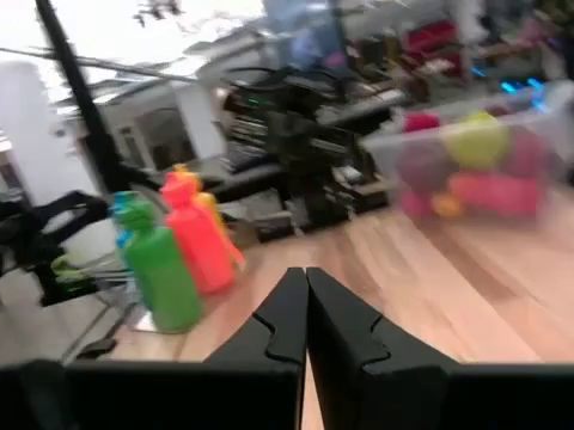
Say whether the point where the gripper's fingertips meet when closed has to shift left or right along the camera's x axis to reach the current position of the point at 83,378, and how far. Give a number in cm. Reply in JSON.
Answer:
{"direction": "left", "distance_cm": 2.4}

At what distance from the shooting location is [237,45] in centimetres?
518.3

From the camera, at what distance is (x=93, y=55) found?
16.167 ft

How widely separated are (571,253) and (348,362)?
1.579 feet

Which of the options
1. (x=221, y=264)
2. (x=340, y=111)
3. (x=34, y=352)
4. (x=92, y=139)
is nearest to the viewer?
(x=221, y=264)

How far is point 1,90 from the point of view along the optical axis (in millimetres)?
3704

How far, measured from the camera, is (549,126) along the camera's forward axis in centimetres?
47.3

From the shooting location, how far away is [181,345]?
504 millimetres

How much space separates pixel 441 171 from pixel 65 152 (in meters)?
4.687

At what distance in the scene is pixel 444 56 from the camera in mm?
5089

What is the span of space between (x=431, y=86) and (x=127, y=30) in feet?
13.142

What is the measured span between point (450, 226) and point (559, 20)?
5.424m

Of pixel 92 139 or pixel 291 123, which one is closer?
pixel 291 123

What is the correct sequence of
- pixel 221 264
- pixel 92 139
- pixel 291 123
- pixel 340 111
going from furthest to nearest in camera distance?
pixel 340 111 > pixel 92 139 > pixel 221 264 > pixel 291 123

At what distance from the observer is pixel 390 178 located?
62.0 centimetres

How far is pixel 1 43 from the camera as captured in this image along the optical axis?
142.39 inches

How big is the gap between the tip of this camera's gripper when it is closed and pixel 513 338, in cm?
32.1

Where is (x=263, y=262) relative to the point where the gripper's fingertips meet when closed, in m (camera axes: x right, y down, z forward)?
(-0.047, 0.065, 0.584)

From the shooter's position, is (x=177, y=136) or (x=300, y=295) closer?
(x=300, y=295)

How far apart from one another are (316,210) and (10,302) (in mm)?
4140

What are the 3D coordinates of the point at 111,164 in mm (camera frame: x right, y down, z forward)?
(-336, -97, 729)

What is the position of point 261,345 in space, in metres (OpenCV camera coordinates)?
(-0.004, 0.021, 0.062)

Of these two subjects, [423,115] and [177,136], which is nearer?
[423,115]

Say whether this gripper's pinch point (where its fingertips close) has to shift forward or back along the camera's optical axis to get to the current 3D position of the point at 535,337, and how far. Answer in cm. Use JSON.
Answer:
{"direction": "forward", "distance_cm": 23.3}

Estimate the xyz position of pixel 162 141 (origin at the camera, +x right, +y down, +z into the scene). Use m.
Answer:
(-1.771, -1.041, 5.434)

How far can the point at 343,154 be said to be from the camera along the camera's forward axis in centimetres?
59.5

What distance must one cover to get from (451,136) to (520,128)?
0.259 ft
